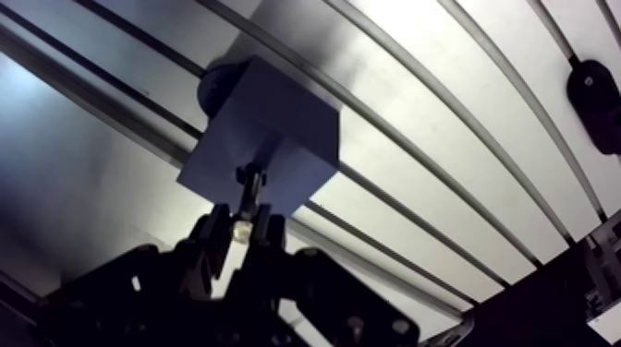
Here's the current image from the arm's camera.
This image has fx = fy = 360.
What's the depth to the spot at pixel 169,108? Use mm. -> That's 262 millimeters.
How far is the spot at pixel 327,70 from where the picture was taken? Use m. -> Estimated at 0.234 meters.
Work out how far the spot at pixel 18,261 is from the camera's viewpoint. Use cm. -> Roughly 44.4 centimeters.
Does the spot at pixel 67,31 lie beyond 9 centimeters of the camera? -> Yes
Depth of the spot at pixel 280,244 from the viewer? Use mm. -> Depth: 146 millimeters.
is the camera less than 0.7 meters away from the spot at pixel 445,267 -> Yes
